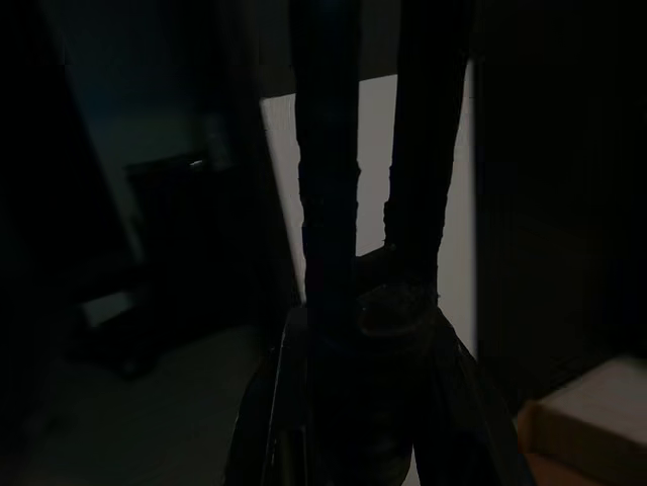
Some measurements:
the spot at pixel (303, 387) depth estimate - 7.1 centimeters.
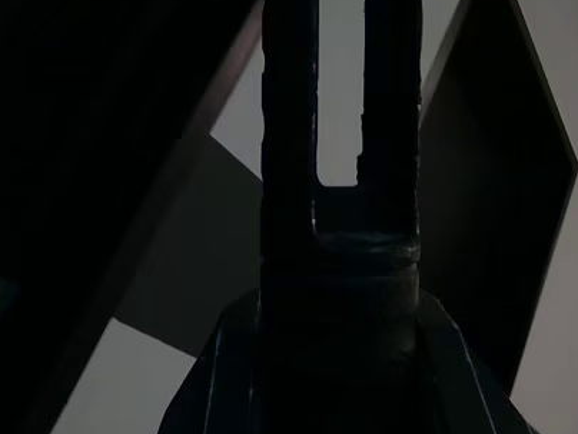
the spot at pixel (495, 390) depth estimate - 7.5 centimeters.
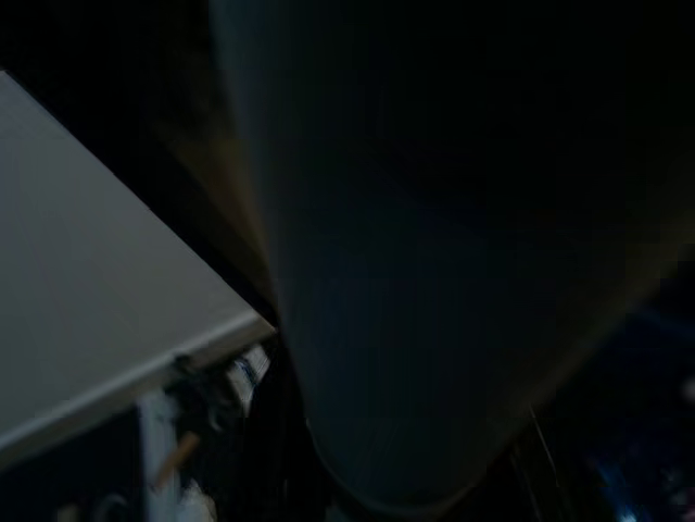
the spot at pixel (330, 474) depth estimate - 7.0 centimeters.
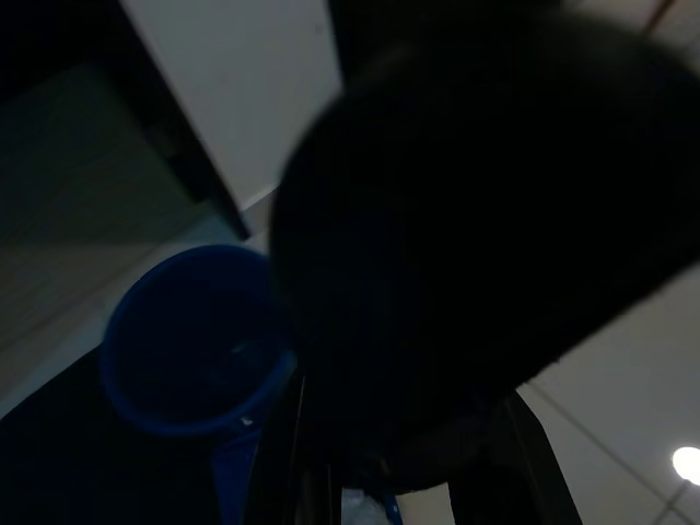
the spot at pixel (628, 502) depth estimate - 66.1 centimeters.
